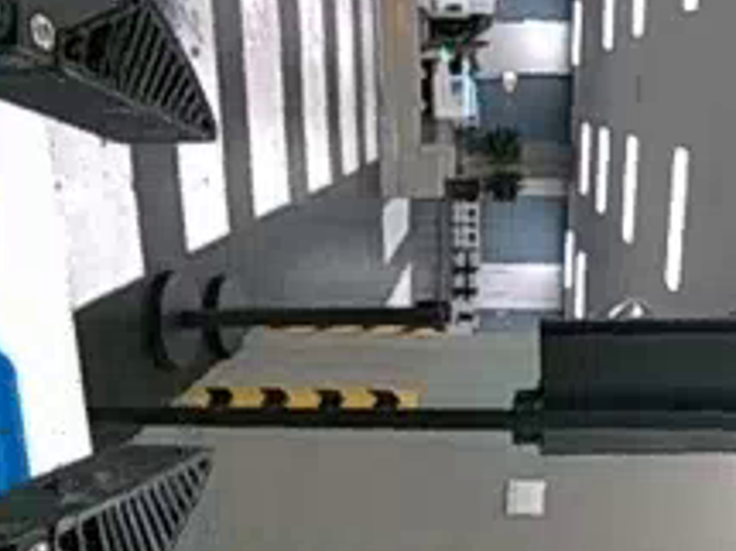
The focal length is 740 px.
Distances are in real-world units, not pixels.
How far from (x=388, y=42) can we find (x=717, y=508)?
18.428ft

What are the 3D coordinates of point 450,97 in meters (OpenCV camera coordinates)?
(1.085, -2.305, 9.601)

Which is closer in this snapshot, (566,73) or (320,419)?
(320,419)

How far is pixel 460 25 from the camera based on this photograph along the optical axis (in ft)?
33.934

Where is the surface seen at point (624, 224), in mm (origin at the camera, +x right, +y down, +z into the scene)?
(3118, -626, 8700)

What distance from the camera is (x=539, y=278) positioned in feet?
43.625

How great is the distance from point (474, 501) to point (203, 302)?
4.045 feet

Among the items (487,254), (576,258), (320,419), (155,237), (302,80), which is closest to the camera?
(320,419)

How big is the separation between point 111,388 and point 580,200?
411.90 inches

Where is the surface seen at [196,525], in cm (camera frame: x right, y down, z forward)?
(-59.9, 89.2, 270.3)

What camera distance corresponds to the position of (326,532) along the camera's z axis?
103.89 inches

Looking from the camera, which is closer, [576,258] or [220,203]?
[220,203]

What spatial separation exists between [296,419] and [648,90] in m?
7.151

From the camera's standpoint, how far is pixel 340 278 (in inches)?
205.97

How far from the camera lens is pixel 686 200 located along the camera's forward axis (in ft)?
20.129

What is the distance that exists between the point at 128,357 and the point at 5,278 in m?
1.863

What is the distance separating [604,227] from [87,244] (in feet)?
29.513

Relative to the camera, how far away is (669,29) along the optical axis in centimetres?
688.8

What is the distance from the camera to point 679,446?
1704 mm

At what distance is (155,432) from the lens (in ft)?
7.960

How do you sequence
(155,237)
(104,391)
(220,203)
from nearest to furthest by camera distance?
(104,391) → (155,237) → (220,203)

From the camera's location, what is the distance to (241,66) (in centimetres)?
317.9
